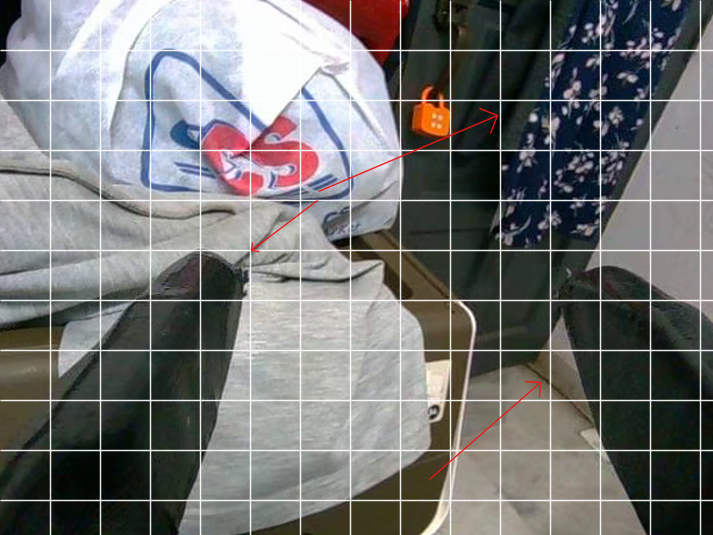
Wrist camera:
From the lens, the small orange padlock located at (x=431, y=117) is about 31 inches away.
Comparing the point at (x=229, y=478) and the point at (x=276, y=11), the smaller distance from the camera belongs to the point at (x=229, y=478).
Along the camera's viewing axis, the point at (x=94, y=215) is 9 inches out.
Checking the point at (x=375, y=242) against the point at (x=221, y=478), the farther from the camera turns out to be the point at (x=375, y=242).
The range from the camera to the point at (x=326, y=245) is 14 inches.
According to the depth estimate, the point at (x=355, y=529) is 14 inches from the camera.
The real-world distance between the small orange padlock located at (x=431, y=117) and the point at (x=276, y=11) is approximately 17 inches.
